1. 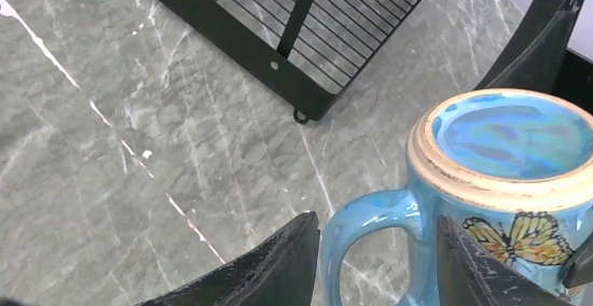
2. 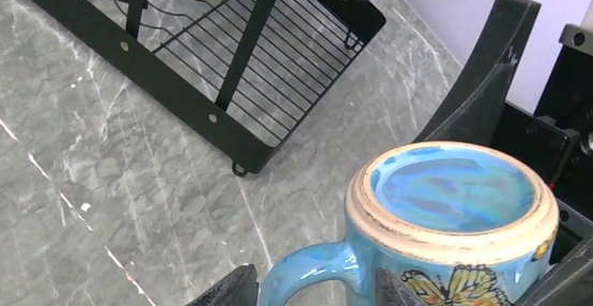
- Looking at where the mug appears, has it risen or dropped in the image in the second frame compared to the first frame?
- dropped
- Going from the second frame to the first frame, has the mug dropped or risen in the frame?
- risen
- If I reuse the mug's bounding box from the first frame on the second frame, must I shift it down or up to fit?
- down
